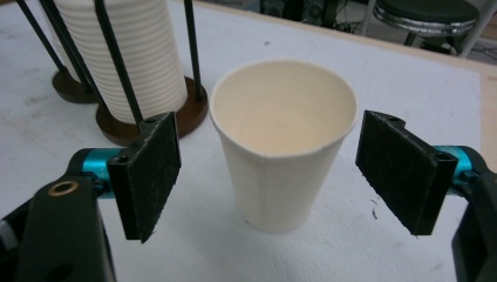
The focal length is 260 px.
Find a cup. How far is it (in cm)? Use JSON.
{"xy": [284, 102], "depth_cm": 15.4}
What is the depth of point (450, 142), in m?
0.227
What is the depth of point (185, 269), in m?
0.153
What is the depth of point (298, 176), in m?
0.119
